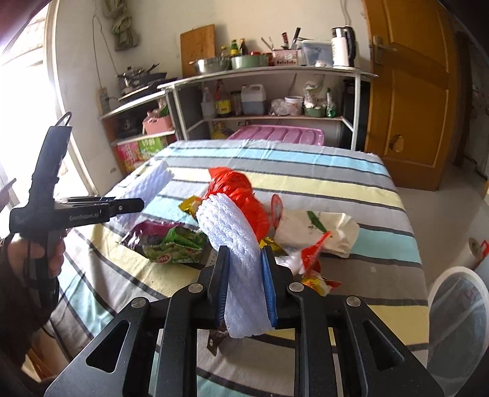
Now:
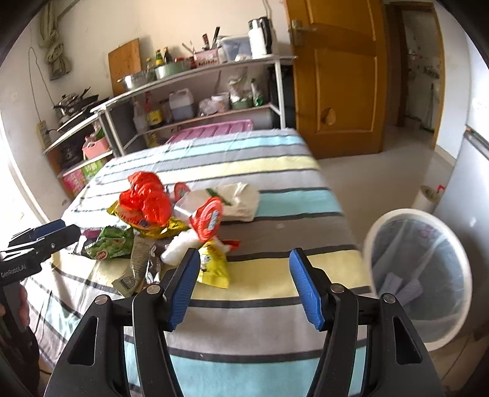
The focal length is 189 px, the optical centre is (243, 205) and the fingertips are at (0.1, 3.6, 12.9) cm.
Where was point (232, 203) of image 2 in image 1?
[333, 234]
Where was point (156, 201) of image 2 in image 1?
[252, 214]
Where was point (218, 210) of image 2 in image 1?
[323, 242]
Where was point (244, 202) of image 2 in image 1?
[348, 238]
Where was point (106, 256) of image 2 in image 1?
[169, 260]
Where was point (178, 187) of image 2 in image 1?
[274, 200]
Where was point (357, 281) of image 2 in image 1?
[421, 338]
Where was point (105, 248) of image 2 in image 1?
[170, 252]
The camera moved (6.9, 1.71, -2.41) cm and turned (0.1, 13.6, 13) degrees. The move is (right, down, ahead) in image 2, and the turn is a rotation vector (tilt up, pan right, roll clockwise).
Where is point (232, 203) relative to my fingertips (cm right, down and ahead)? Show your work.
Match in image 1: (333, 234)
Lens distortion: too large to triangulate
Depth ≈ 22.3 cm
Right of the camera = (x - centre x) × depth / focal length = (232 - 243) × 22.3 / 189 = -1.3 cm
Down from the camera = (y - centre y) × depth / focal length = (203 - 205) × 22.3 / 189 = -0.2 cm
Offset = (right, down, depth) - fingertips = (-1.3, -0.2, 22.3) - (0.1, 3.6, 12.9) = (-1.4, -3.8, 9.4) cm
Between the fingers? no
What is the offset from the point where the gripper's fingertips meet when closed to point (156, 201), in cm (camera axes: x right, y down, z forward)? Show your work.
Match in image 1: (252, 214)
Lens distortion: too large to triangulate
Depth ≈ 19.8 cm
Right of the camera ≈ -9.9 cm
Down from the camera ≈ -0.5 cm
Offset = (right, down, depth) - fingertips = (-9.9, -0.5, 19.8) - (0.1, 3.6, 12.9) = (-10.0, -4.1, 6.9) cm
Between the fingers? no
